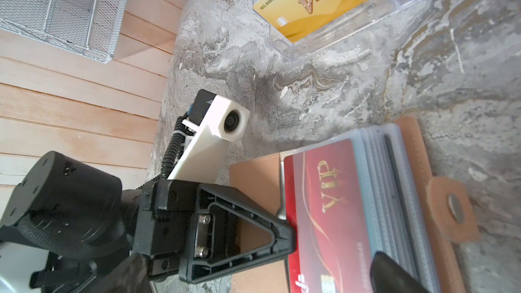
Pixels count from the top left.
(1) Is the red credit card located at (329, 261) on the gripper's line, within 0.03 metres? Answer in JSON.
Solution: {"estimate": false}
